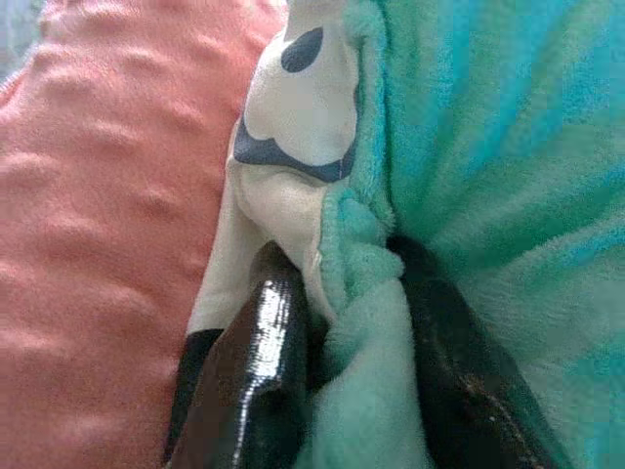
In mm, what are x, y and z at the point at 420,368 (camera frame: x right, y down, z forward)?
(16, 20, 61)

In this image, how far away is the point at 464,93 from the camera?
0.249 feet

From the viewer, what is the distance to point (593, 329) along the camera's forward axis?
0.066 meters

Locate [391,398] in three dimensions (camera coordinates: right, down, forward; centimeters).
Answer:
(1.1, 2.4, 5.8)

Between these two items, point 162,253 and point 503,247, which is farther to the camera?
point 162,253

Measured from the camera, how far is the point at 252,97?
0.323 ft

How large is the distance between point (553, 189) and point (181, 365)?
0.277ft

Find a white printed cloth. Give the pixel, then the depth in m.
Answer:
[294,147], 0.090 m

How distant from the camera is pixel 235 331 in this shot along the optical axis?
2.48 inches

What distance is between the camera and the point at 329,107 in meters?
0.086

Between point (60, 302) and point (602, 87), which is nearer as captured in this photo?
point (602, 87)

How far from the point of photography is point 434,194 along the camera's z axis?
0.083m

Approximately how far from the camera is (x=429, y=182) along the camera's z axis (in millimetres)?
82

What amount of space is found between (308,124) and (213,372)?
55 millimetres

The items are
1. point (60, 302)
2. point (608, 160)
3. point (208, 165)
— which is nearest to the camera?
point (608, 160)

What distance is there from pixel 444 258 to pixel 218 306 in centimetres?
5.3

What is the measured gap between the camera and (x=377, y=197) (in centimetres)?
8.1

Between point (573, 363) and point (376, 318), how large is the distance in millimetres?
34
